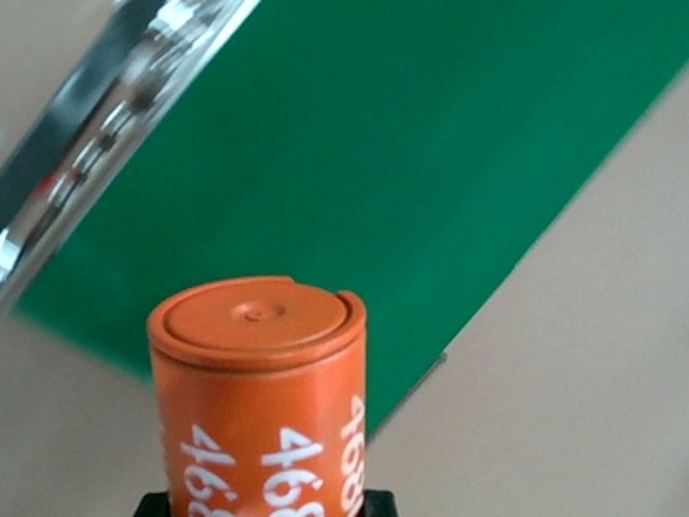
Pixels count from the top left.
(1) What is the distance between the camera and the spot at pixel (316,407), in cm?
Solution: 12.6cm
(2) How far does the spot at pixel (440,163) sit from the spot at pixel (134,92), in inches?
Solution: 4.3in
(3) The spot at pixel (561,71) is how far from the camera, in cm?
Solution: 24.6cm
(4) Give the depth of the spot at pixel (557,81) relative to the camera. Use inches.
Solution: 9.7in
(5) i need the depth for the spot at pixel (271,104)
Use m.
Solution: 0.210m
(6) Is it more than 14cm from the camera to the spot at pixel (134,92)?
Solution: yes
